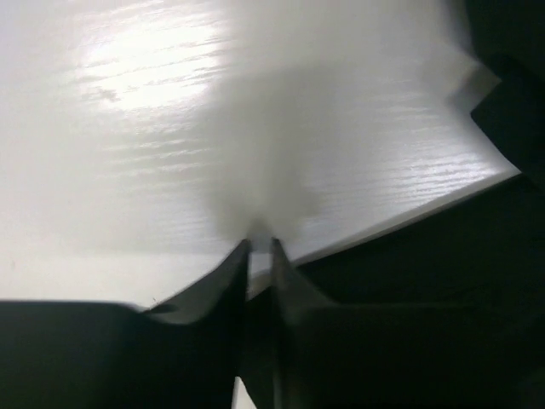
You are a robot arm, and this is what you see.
1. What's the length of the vector from point (358, 357) to point (463, 239) in centimeters?
13.7 centimeters.
2. What's nearer the camera in this picture, point (389, 64) or point (402, 258)?
Point (389, 64).
3. How far away from the viewer does point (310, 207) sit in centimeters?
14.5 centimeters.
4. Which has the larger depth value, point (37, 220) or point (358, 357)?
Point (37, 220).
5. the camera and point (490, 218) more than 9 centimeters apart?
Yes.
6. How far apart are point (490, 218) and point (389, 64) in real space, point to point in centimeters?
7.9 centimeters.
7. What depth would a depth sensor at the camera report for point (463, 239) in centimeters?
14.5 centimeters.
